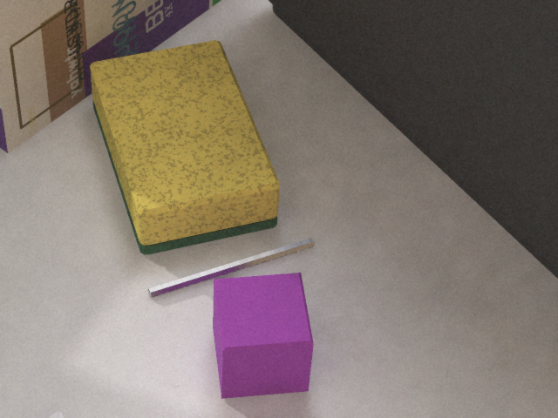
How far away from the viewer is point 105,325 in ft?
2.083

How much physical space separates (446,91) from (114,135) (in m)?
0.155

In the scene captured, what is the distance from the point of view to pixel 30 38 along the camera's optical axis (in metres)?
0.662

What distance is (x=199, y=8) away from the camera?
76.3 cm

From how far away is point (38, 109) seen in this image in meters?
0.697

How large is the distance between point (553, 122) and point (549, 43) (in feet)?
0.149

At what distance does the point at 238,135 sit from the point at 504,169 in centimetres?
12.4

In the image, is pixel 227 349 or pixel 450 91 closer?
pixel 227 349

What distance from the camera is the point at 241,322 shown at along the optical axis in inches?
23.36

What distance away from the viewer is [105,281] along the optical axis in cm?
65.1

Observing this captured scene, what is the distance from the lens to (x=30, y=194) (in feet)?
2.238

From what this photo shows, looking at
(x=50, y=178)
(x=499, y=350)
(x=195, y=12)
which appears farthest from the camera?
(x=195, y=12)

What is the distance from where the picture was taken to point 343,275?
0.659 m

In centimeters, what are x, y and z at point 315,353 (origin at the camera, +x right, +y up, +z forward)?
(1.6, -6.4, 63.0)

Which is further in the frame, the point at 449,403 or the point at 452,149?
the point at 452,149

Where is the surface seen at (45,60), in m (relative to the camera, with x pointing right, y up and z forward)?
(-0.110, 0.070, 0.680)

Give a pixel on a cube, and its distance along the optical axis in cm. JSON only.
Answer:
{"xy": [261, 335], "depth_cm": 59.0}

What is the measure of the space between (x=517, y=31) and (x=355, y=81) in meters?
0.184
